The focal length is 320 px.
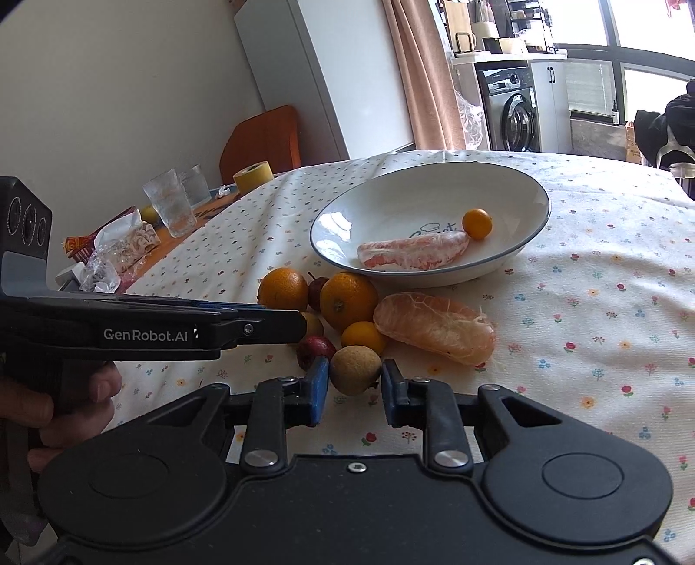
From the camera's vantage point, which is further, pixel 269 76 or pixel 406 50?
pixel 269 76

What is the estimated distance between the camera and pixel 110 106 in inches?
35.00

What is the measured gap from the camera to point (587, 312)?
16.9 cm

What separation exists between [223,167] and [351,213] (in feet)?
4.049

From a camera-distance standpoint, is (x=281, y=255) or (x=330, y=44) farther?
(x=330, y=44)

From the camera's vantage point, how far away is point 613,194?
258 mm

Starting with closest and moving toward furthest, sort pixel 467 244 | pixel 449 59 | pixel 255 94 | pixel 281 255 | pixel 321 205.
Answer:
pixel 467 244
pixel 281 255
pixel 321 205
pixel 449 59
pixel 255 94

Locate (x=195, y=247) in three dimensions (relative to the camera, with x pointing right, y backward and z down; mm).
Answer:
(-249, -455, -62)

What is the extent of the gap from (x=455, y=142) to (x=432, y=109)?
0.606 ft

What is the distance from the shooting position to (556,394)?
0.137 metres

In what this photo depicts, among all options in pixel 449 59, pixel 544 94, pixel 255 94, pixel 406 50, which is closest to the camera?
pixel 406 50

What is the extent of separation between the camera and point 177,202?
0.533m

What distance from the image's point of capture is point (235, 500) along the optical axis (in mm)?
44

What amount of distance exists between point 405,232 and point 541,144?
6.794ft

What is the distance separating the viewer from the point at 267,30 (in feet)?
3.026

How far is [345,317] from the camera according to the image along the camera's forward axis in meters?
0.201

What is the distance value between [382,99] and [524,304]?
3.657ft

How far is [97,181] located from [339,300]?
1384 millimetres

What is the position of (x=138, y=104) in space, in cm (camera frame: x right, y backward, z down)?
(-91.6, -96.9, -76.5)

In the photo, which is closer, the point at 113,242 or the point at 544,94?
the point at 113,242

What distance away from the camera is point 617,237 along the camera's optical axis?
208 millimetres

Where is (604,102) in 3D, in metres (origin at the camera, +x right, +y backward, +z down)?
(1.954, -1.662, -1.450)

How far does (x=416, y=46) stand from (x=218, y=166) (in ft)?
3.240
